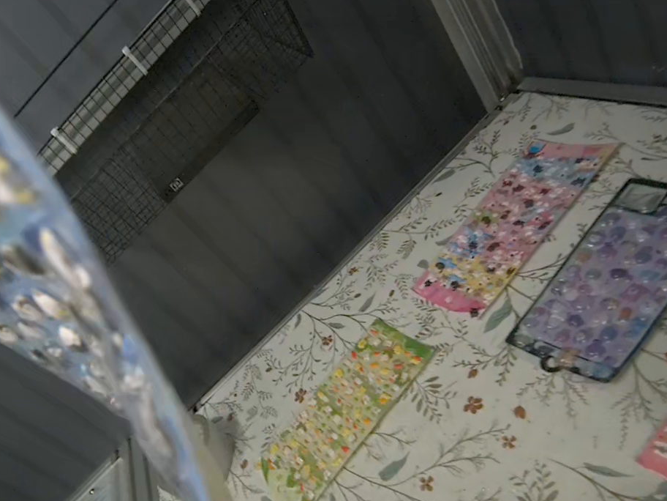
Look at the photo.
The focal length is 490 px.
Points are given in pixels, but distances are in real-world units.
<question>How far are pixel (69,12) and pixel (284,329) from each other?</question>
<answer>About 46.1 cm</answer>
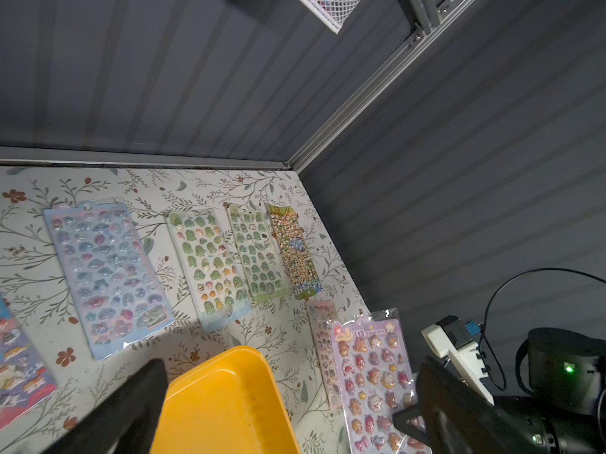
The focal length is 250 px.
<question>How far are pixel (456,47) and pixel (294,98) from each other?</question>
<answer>About 35.4 cm</answer>
